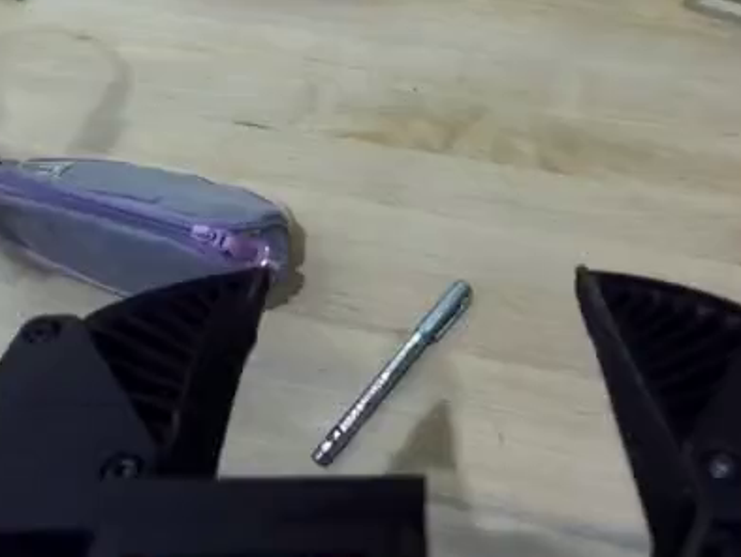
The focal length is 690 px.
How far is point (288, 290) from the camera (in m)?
0.461
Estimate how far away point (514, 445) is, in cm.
40.9
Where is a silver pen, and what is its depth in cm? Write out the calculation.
Pixel: (394, 369)
Edge pixels: (316, 463), (469, 285)
Apparent size = √((469 − 316)² + (463 − 285)²) = 235 px
Real size ≈ 14.2 cm
Depth = focal length × real size / apparent size = 690 × 14.2 / 235 = 41.7 cm
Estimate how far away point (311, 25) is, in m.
0.551
